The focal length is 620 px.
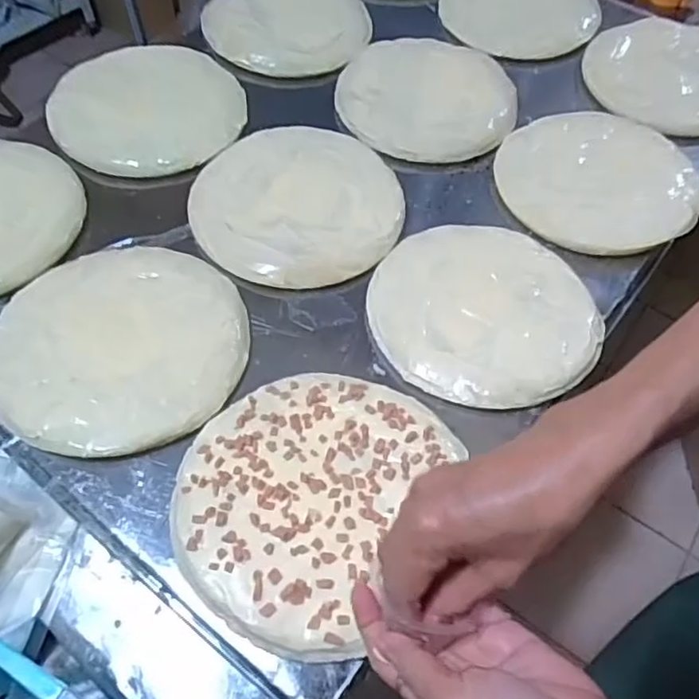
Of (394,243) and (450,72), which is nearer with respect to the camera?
(394,243)

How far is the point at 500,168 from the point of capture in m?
0.644

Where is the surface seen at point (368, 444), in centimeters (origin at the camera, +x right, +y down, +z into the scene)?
(1.4, 7.1, 46.3)

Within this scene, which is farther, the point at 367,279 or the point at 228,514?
the point at 367,279

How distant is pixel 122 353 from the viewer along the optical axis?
49.0cm

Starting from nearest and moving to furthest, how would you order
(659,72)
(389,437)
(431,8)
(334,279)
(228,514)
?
1. (228,514)
2. (389,437)
3. (334,279)
4. (659,72)
5. (431,8)

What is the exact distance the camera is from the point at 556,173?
25.28 inches

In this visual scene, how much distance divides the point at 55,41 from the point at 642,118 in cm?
203.1

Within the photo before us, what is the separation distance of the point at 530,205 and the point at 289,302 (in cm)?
26.6

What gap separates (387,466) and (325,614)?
11.2cm

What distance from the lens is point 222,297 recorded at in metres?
0.535

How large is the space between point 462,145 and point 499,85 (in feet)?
0.392

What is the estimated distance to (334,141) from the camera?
65.6cm

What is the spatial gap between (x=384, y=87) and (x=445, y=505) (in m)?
0.557

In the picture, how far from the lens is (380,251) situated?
0.574 m

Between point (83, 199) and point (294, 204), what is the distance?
0.668 ft

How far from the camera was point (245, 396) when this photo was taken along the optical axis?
48.0cm

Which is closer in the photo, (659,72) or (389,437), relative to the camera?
(389,437)

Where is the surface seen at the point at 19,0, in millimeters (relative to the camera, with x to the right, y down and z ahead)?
(-1054, -1115, 1972)

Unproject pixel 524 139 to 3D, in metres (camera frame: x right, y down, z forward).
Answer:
(0.190, -0.228, 0.670)

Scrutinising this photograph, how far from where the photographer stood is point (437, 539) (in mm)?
287

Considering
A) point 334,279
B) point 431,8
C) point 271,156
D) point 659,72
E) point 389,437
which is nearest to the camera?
point 389,437

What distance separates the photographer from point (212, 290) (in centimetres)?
53.7
